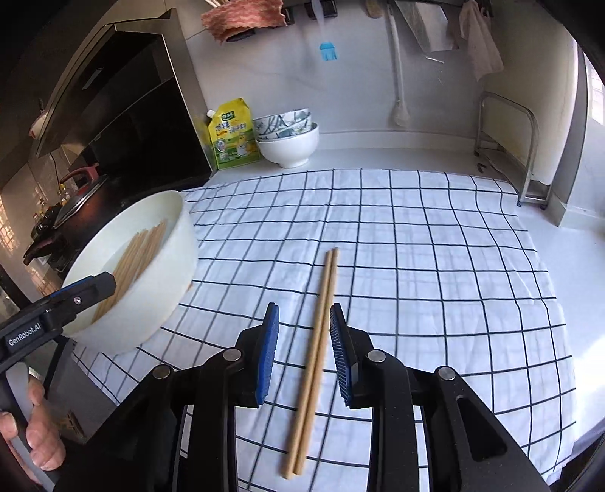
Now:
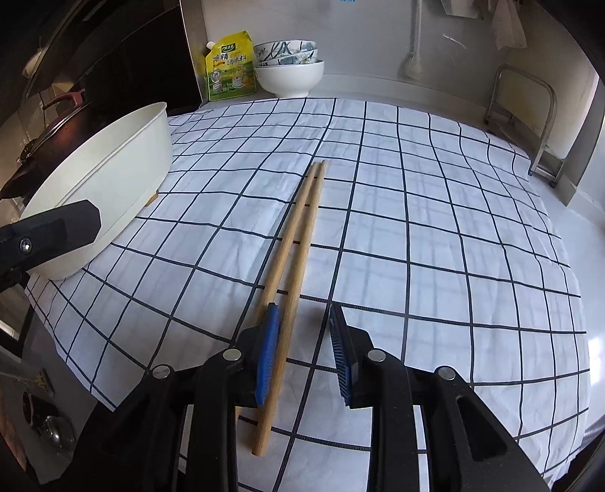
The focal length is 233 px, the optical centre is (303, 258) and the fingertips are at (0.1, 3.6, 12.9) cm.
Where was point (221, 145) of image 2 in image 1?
[239, 230]
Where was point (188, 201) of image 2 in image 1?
[222, 291]
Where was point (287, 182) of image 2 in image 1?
[301, 273]
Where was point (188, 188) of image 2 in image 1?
[219, 278]
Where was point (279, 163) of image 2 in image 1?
[292, 252]
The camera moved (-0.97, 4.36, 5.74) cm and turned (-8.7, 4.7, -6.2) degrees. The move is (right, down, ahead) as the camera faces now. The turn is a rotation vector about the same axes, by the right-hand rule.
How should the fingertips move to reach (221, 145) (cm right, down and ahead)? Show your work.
Same point in image 1: (239, 230)
Lens distortion: too large to triangulate
Estimated depth: about 26.5 cm
Right of the camera: about -10.8 cm
Down from the camera: about -14.7 cm
From the fingertips = (right, down, depth) - fingertips = (-10.8, -14.7, 26.5) - (0.1, 3.6, 12.9) = (-10.9, -18.3, 13.6) cm
Between the fingers? no
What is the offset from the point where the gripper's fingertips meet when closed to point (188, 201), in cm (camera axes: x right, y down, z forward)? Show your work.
Same point in image 1: (222, 291)
Lens distortion: too large to triangulate
Estimated depth: about 19.9 cm
Right of the camera: about -11.1 cm
Down from the camera: about -5.5 cm
From the fingertips = (right, down, depth) - fingertips = (-11.1, -5.5, 19.9) - (0.1, 3.6, 12.9) = (-11.2, -9.1, 7.0) cm
Between the fingers? no
